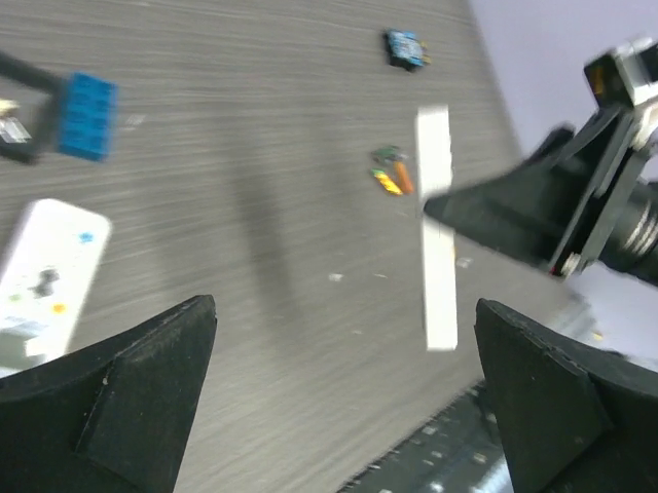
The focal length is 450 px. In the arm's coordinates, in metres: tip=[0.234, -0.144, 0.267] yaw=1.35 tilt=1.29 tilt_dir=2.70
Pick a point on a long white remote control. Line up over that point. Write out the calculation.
Long white remote control: at (26, 318)
Going straight down, the gripper lands at: (146, 362)
Gap right in the image ≈ -0.082 m
Gap up in the image ≈ 0.019 m
Image right, in the arm's axes = (cos(yaw), sin(yaw)) = (cos(1.35), sin(1.35)) = (0.219, 0.976)
Image up, in the arm's axes = (-sin(yaw), cos(yaw)) = (-0.976, 0.219)
Move = gap right × image right + gap up × image up = -0.082 × (0.219, 0.976) + 0.019 × (-0.976, 0.219) = (-0.037, -0.076) m
New position = tip + move = (0.234, -0.144) + (-0.037, -0.076) = (0.197, -0.220) m
Distance to move = √((-0.037)² + (-0.076)²) = 0.085 m
Lined up already (within 0.02 m)? 0.085 ≥ 0.02, so no
